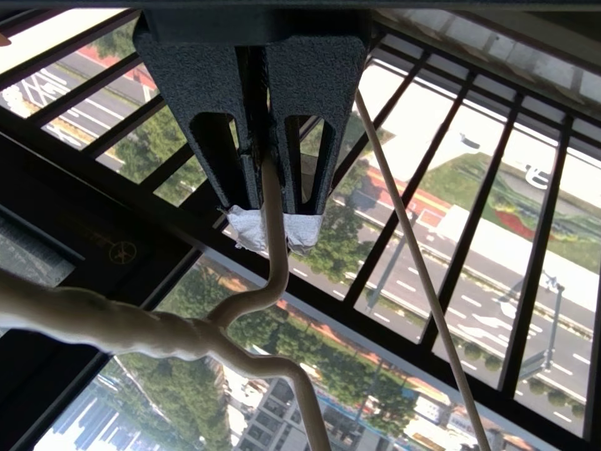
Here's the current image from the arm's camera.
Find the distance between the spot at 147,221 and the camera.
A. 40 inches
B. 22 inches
B.
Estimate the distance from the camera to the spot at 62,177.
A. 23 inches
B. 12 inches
A.
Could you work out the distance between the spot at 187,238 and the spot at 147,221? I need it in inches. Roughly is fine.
3 inches.
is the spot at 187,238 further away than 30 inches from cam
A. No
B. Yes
A.
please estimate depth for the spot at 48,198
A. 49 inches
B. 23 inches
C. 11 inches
B.
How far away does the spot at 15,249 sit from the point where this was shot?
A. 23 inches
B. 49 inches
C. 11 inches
A.
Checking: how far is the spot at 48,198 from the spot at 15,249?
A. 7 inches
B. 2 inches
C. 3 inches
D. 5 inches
C.
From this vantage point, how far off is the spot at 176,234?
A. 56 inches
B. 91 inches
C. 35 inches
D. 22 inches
D.
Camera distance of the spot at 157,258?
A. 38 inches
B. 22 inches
B.
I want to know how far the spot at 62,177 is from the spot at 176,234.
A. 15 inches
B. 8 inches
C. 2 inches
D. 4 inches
B.
